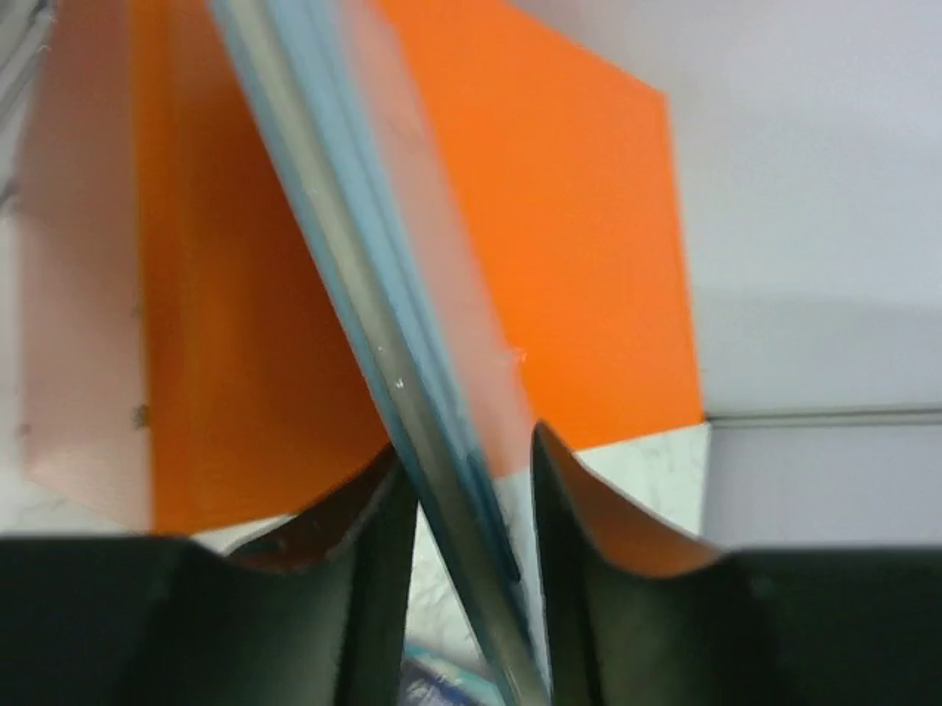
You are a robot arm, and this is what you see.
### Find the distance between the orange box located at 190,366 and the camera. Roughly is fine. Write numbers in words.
Seventeen centimetres

